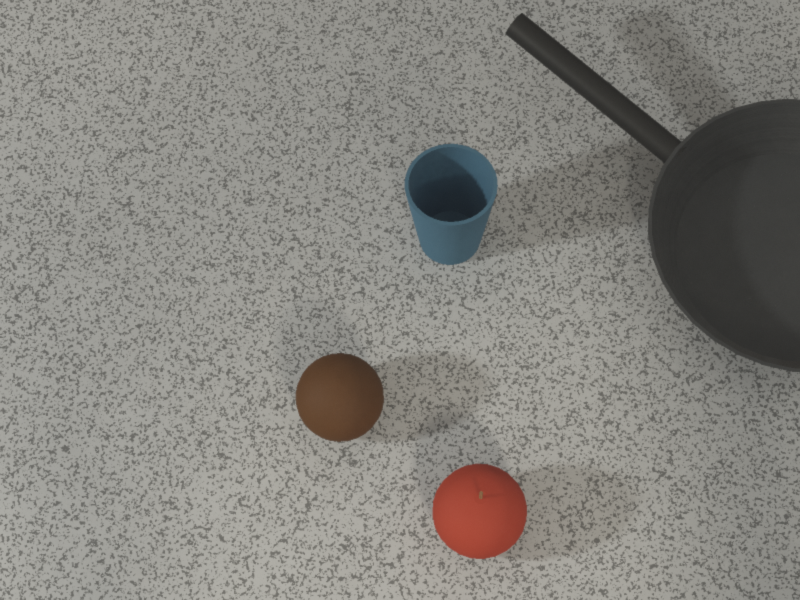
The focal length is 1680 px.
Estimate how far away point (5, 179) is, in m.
1.388
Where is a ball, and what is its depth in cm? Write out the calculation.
Location: (339, 397)
Edge pixels: (308, 366), (370, 428)
Apparent span = √((370 − 308)² + (428 − 366)²) = 88 px
True span ≈ 6.5 cm
Distance from the camera = focal length × true span ÷ apparent span = 1680 × 6.5 ÷ 88 = 124.1 cm
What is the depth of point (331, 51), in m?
1.436
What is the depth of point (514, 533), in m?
1.206
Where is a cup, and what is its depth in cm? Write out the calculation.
Location: (450, 198)
Edge pixels: (405, 188), (488, 216)
Apparent span = √((488 − 405)² + (216 − 188)²) = 88 px
True span ≈ 7.0 cm
Distance from the camera = focal length × true span ÷ apparent span = 1680 × 7.0 ÷ 88 = 133.6 cm
